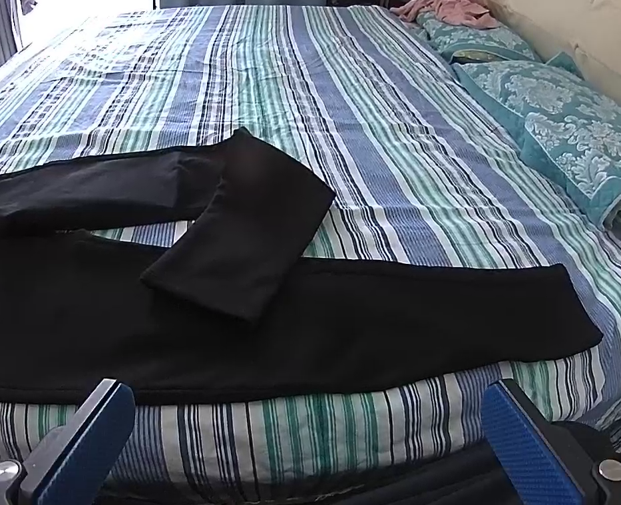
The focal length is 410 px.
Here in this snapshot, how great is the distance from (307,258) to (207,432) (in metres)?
0.22

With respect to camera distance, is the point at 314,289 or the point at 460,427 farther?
the point at 314,289

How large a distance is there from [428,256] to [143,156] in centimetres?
44.4

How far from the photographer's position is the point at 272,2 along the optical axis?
204.0cm

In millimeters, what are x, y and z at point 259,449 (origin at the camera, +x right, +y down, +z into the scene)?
(-41, 160, 306)

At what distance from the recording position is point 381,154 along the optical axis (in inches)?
26.48

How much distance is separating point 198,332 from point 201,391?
62mm

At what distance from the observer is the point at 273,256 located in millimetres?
436

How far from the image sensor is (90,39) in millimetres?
1118

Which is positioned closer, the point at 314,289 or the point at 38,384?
the point at 38,384

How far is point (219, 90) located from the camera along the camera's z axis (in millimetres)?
823

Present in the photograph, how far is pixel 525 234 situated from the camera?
20.93 inches

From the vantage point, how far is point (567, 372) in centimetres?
37.9

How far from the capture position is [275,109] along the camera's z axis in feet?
2.52

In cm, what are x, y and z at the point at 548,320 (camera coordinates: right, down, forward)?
(27.3, 7.6, 40.8)

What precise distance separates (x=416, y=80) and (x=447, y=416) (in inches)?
34.01

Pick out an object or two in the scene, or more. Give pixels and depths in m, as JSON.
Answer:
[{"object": "striped bed", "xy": [365, 126], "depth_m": 0.747}]

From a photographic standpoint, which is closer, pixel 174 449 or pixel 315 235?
pixel 174 449
